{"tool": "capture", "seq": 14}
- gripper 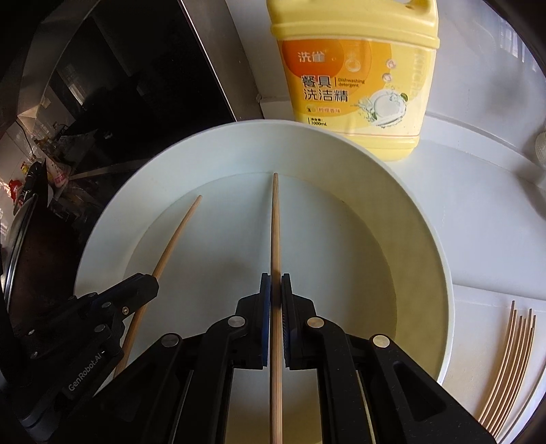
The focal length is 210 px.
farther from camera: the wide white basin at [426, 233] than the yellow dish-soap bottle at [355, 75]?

No

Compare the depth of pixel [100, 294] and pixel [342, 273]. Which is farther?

Pixel [342, 273]

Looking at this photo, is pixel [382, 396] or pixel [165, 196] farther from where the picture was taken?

Pixel [165, 196]

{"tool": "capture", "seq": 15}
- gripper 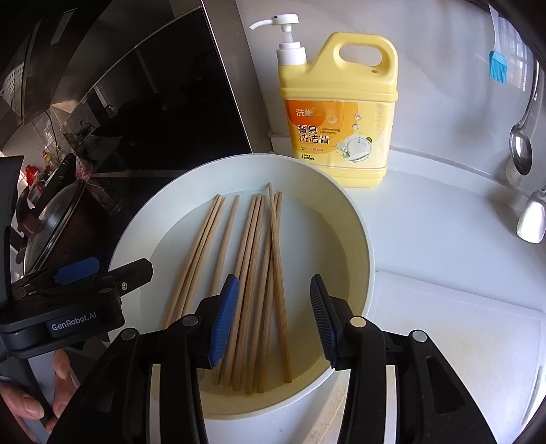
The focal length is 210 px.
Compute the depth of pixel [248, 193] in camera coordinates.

11.7 inches

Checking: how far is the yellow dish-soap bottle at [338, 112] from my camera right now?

8.1 inches

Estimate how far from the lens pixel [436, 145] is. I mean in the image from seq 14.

7.9 inches

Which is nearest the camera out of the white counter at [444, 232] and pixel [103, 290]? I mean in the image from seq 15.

Pixel [103, 290]

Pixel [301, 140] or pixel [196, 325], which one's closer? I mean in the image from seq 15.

Pixel [196, 325]

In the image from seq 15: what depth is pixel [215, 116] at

11.0 inches

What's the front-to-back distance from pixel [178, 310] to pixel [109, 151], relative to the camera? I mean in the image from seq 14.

6.3 inches

